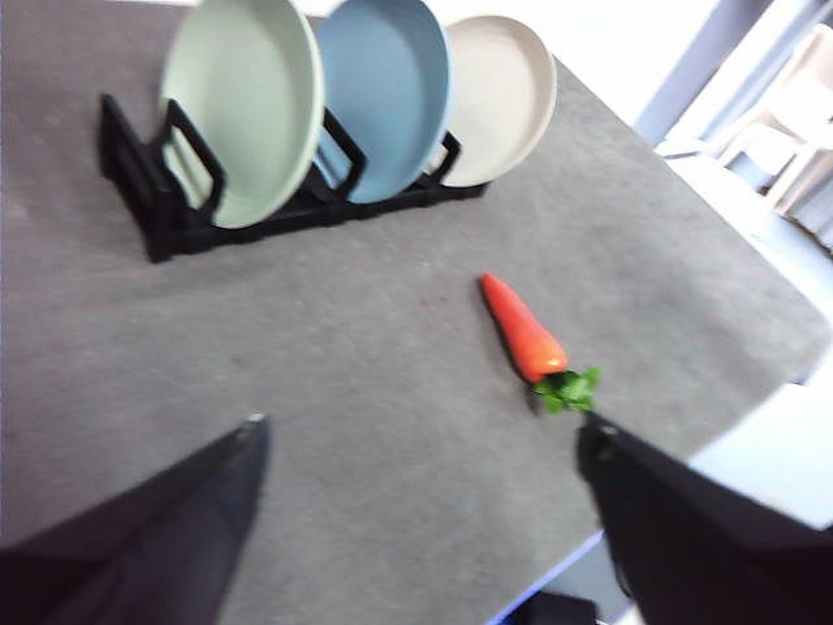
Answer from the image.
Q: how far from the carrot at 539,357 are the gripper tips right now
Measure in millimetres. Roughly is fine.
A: 424
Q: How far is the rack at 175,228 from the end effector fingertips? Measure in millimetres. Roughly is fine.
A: 420
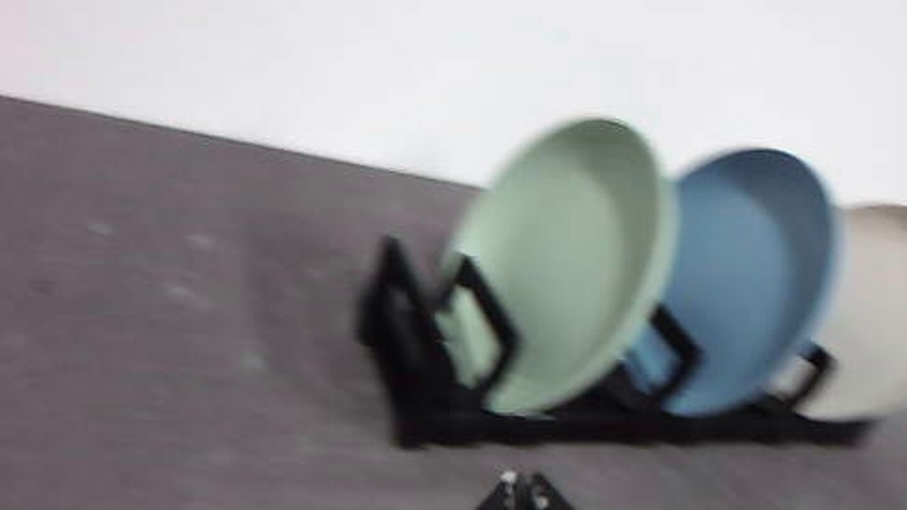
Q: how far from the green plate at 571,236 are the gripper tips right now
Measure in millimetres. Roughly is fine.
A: 449
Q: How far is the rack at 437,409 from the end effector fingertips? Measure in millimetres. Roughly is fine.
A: 385
